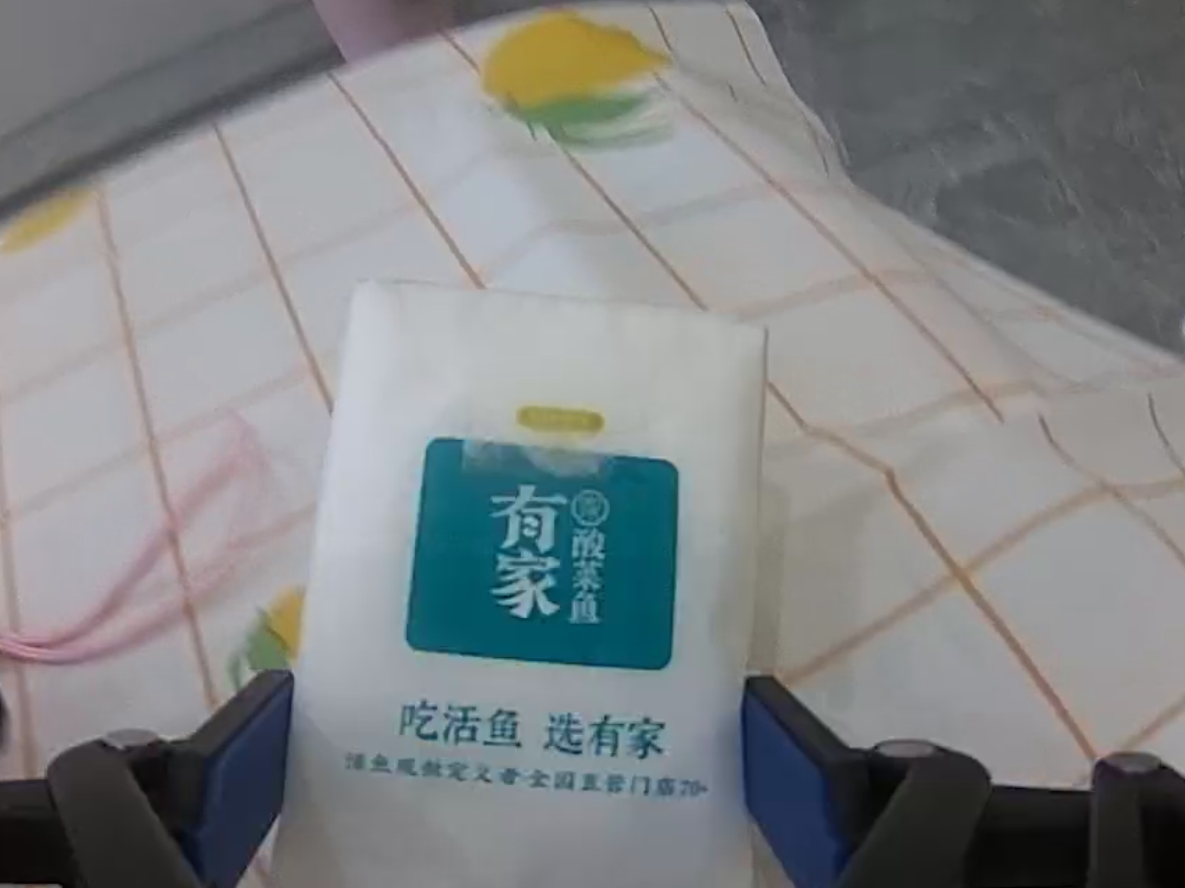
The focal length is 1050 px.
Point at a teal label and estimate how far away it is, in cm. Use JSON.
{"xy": [540, 550], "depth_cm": 14.0}
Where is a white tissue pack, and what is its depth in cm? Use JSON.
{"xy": [525, 638], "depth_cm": 13.6}
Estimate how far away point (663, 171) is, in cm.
29.9
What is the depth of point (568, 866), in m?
0.13
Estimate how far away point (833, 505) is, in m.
0.20
